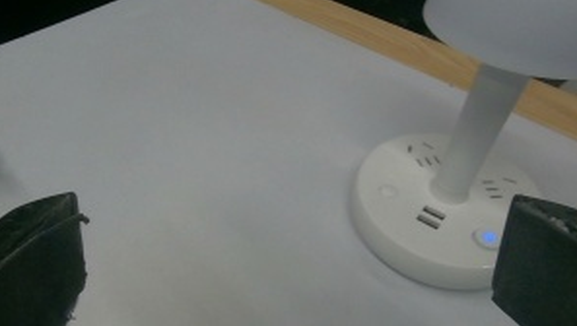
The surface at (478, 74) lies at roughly 222 millimeters from the camera.
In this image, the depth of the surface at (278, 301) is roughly 252 millimeters.
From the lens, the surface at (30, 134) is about 345 millimeters away.
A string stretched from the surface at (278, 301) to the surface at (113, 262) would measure 111 millimeters.
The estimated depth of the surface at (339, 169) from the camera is 332 millimeters.
